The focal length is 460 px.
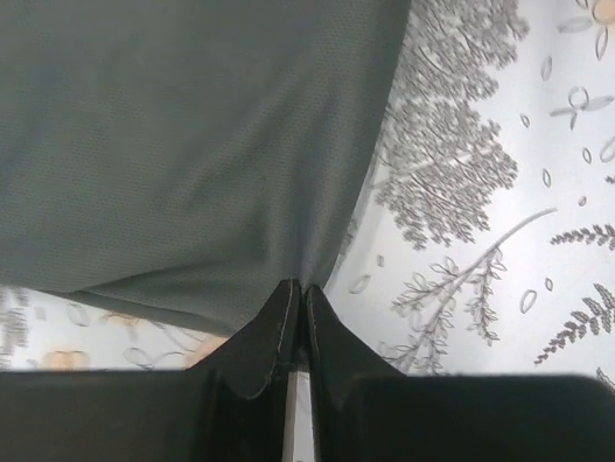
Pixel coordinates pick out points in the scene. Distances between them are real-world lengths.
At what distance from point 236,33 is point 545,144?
0.380 feet

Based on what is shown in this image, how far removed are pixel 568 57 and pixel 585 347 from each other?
0.332ft

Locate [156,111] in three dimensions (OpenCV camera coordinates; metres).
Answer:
(-0.055, -0.044, 0.167)

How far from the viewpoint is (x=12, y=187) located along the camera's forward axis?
169 mm

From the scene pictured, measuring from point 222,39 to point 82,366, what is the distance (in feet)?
0.441

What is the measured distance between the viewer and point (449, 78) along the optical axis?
0.532 ft

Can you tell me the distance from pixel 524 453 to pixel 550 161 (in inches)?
6.02

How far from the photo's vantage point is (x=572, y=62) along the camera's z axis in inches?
6.25

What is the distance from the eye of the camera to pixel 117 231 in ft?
0.547

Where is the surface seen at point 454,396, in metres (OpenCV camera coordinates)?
(0.010, 0.012, 0.032)

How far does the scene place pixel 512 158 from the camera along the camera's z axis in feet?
0.527

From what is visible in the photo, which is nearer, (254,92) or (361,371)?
(361,371)

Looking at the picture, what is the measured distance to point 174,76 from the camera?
0.166m

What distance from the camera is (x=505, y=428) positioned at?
0.100ft

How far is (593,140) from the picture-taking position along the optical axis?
158mm

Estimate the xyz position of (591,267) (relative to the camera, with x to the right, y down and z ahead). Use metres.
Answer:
(0.099, 0.013, 0.159)

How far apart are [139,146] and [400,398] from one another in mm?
157

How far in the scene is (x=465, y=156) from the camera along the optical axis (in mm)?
162

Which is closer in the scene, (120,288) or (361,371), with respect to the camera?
(361,371)

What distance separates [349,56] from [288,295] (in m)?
0.085
